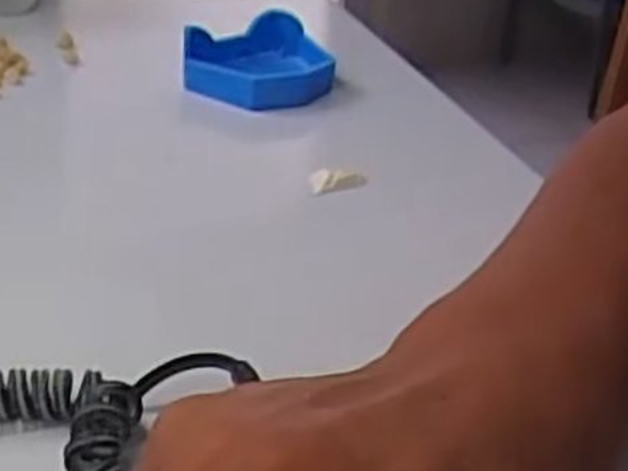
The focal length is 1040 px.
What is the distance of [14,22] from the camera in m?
0.60

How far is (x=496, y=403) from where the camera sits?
0.24 metres

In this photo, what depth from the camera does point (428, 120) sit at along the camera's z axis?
1.887 feet

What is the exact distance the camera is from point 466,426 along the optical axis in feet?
0.73

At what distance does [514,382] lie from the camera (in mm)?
247

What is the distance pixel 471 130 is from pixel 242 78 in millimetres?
145

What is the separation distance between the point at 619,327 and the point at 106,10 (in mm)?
442

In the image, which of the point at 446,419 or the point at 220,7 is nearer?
the point at 446,419

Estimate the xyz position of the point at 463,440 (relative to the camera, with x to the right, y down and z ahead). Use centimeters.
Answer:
(3.0, 4.2, 21.7)

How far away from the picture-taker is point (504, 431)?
22.8 centimetres

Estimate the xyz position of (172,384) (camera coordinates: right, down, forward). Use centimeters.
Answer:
(-4.5, 4.7, 32.7)

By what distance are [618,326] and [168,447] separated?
0.12 m

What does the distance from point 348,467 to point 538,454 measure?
0.05 m

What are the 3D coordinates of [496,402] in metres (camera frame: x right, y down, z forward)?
(0.040, 0.037, 0.237)

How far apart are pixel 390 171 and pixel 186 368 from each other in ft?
0.93

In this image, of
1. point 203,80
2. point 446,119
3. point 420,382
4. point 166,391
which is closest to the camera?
point 420,382

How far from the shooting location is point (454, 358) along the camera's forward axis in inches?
10.11

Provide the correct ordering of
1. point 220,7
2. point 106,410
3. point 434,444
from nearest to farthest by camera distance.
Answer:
point 434,444 → point 106,410 → point 220,7

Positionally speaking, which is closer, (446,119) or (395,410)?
(395,410)

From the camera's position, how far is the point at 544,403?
24.6 cm

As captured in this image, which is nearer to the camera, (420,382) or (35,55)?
(420,382)

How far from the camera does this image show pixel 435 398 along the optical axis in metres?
0.23

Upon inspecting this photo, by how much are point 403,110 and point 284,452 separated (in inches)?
15.31
